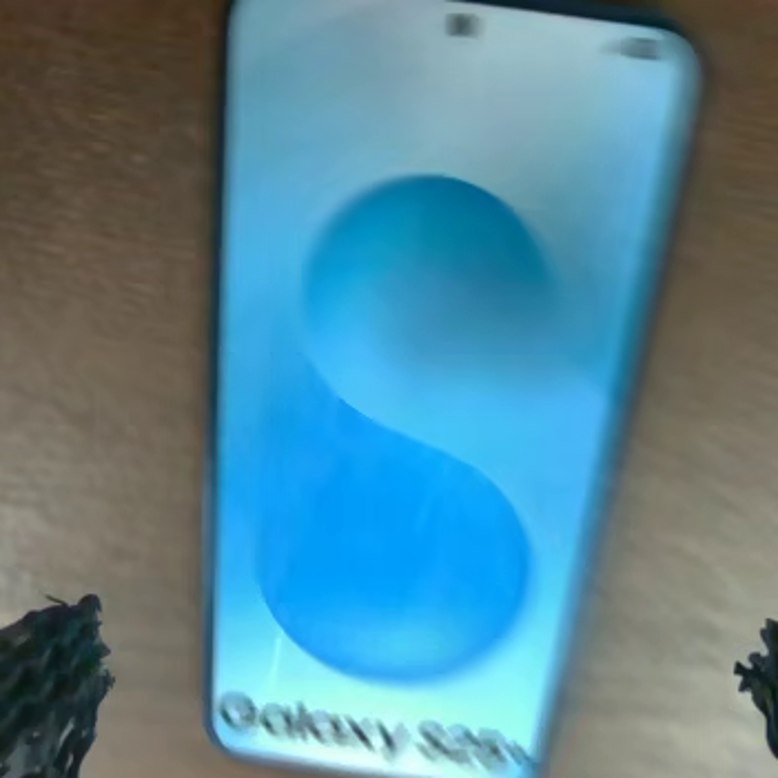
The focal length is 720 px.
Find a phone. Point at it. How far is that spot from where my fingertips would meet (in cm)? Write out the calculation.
Where the fingertips would meet: pixel (439, 655), depth ≈ 9.5 cm
Phone: pixel (455, 134), depth ≈ 12.2 cm
Forward = object depth - fingertip depth = 12.2 - 9.5 = 2.7 cm
Right of the fingertips ≈ 0.2 cm
Down from the fingertips ≈ -7.9 cm
Total distance = √(forward² + right² + down²) = √(2.7² + 0.2² + (-7.9)²) = 8.4 cm
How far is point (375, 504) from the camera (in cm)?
14.6
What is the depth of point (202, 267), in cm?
13.4
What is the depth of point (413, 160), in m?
0.124
